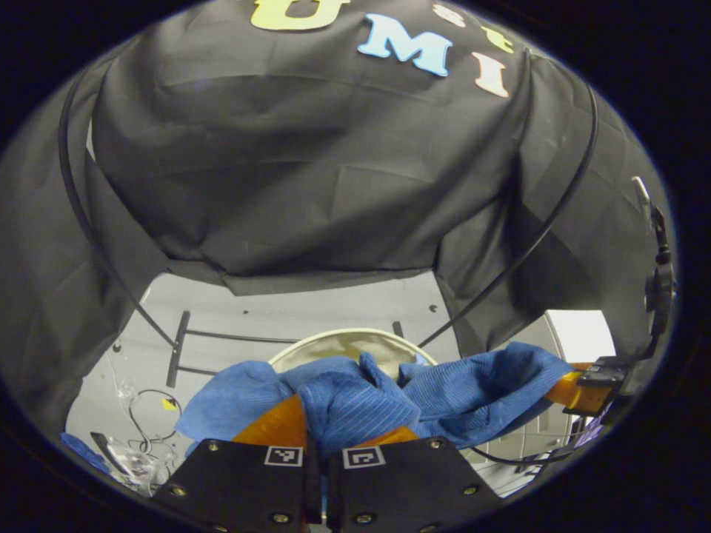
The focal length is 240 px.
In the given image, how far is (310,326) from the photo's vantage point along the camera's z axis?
0.913 metres

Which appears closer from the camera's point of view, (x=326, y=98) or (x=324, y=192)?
(x=326, y=98)

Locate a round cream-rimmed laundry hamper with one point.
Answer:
(355, 334)

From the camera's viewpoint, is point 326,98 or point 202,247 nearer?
point 326,98

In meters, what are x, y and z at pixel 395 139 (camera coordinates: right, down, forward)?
(0.139, -0.452, 0.642)

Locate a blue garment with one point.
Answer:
[362, 403]

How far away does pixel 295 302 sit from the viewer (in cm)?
97.8

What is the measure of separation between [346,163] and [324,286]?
2.007 ft

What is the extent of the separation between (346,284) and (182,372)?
84.0 cm

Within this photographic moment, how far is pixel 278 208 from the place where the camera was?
77.1cm

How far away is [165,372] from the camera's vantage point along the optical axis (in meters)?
0.602

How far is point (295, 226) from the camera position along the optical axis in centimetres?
85.3

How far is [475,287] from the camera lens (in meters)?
1.087

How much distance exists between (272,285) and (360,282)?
0.409 m

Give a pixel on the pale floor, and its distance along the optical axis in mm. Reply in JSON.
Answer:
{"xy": [295, 307], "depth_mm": 961}

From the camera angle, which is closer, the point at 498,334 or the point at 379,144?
the point at 379,144

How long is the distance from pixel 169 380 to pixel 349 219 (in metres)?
1.011

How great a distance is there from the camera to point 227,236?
806mm

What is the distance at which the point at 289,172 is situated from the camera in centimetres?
67.3

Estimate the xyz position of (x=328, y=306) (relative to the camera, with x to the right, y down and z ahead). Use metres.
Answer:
(-0.114, 0.194, 1.002)
